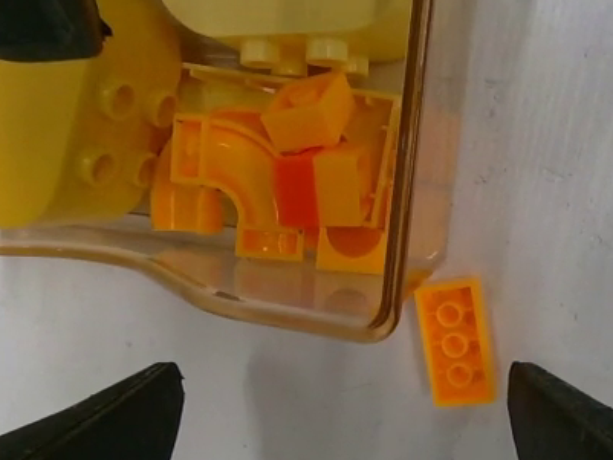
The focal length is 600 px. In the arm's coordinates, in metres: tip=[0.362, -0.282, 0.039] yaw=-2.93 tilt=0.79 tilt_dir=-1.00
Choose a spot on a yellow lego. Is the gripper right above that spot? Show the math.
Yellow lego: at (453, 317)
Where the gripper would land: (369, 355)
Error right in the image ≈ 0.025 m
Error up in the image ≈ 0.014 m
Image right, in the arm's axes = (cos(yaw), sin(yaw)) = (cos(-2.93), sin(-2.93)) = (-0.978, -0.210)
Image up, in the arm's axes = (-sin(yaw), cos(yaw)) = (0.210, -0.978)
Move = error right * image right + error up * image up = 0.025 * (-0.978, -0.210) + 0.014 * (0.210, -0.978) = (-0.022, -0.019) m
Target = tip + move = (0.362, -0.282) + (-0.022, -0.019) = (0.340, -0.301) m
Length of the move = sqrt((-0.022)^2 + (-0.019)^2) = 0.029 m
Lined up (within 0.02 m)? 0.029 >= 0.02, so no
